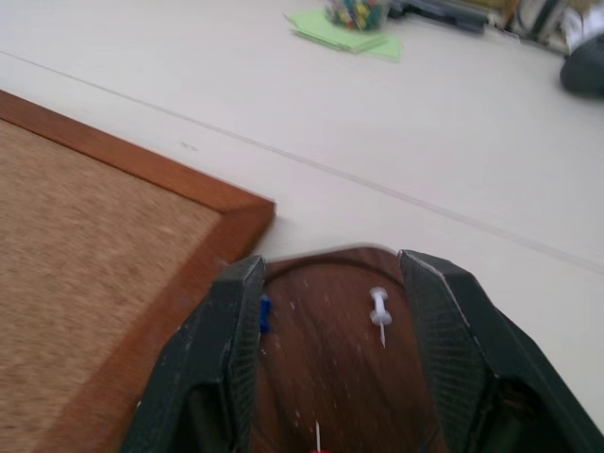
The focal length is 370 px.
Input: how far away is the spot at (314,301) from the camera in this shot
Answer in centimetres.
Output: Its depth is about 17 cm.
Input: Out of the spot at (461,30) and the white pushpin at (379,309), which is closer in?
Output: The white pushpin at (379,309) sits closer.
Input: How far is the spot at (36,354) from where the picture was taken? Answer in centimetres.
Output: Its depth is about 13 cm.
